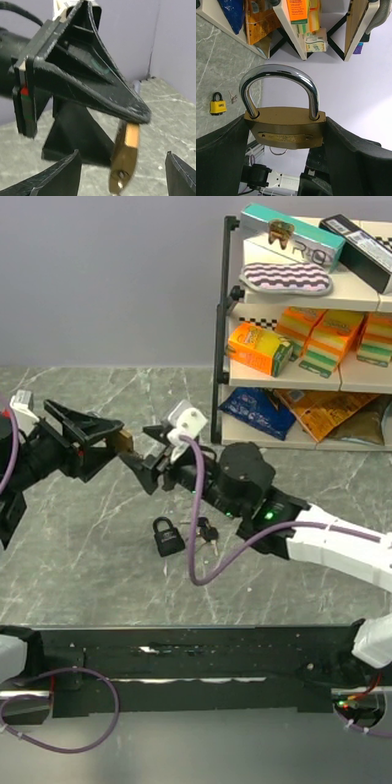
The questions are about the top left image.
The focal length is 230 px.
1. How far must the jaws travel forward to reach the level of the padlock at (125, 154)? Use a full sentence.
The axial distance from the jaws to the padlock at (125, 154) is 5 millimetres.
